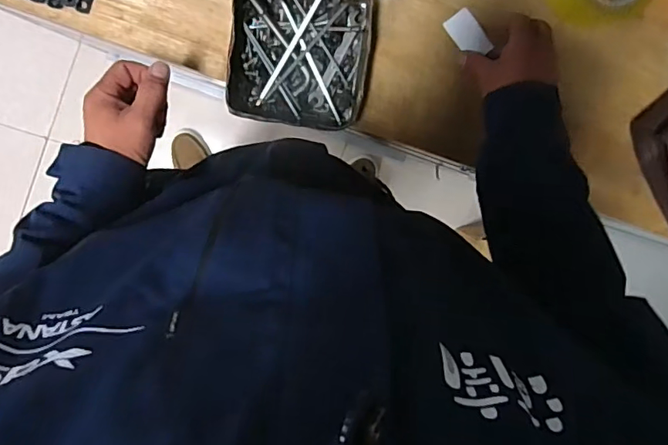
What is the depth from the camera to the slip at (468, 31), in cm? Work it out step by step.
Edge pixels: (455, 12), (487, 54)
Physical size across the view ≈ 6.5 cm
Size in pixels = √((487 − 455)² + (54 − 12)²) = 53 px
Focal length ≈ 510 px
Distance from the camera = focal length × physical size / size in pixels = 510 × 6.5 / 53 = 62.5 cm
